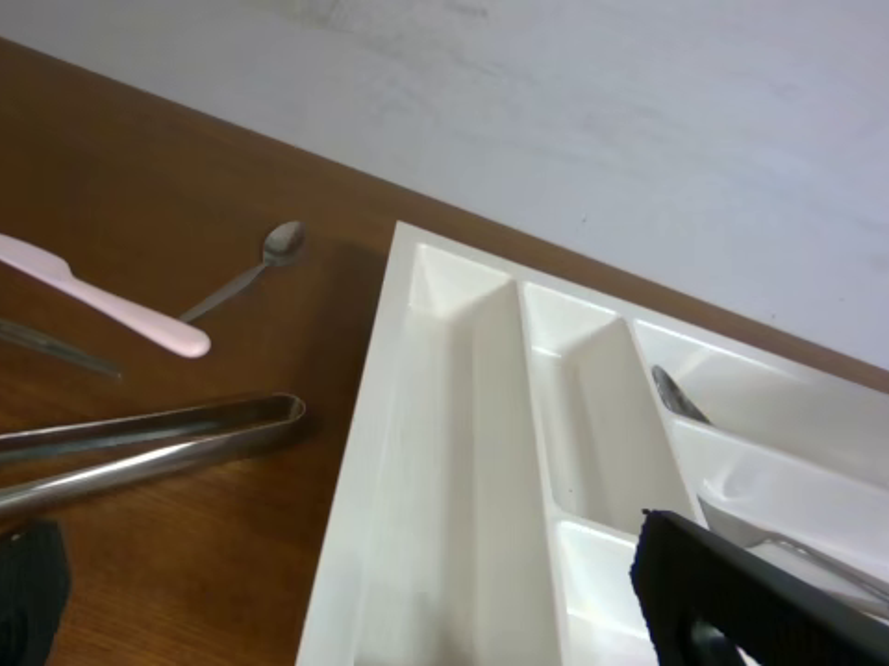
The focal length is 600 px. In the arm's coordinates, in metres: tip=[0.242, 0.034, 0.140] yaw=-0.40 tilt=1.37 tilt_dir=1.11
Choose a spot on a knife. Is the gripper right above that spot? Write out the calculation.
Knife: pixel (76, 287)
Going straight down, the gripper lands: below the picture
Error right in the picture ≈ -0.124 m
Error up in the picture ≈ 0.239 m
Picture right, in the arm's axes = (cos(yaw), sin(yaw)) = (cos(-0.40), sin(-0.40)) = (0.921, -0.389)
Picture up, in the arm's axes = (-sin(yaw), cos(yaw)) = (0.389, 0.921)
Move = error right × picture right + error up × picture up = -0.124 × (0.921, -0.389) + 0.239 × (0.389, 0.921) = (-0.021, 0.268) m
Goal = tip + move = (0.242, 0.034) + (-0.021, 0.268) = (0.221, 0.302) m
Distance to move = √((-0.021)² + 0.268²) = 0.269 m
Lined up (within 0.02 m)? 0.269 ≥ 0.02, so no
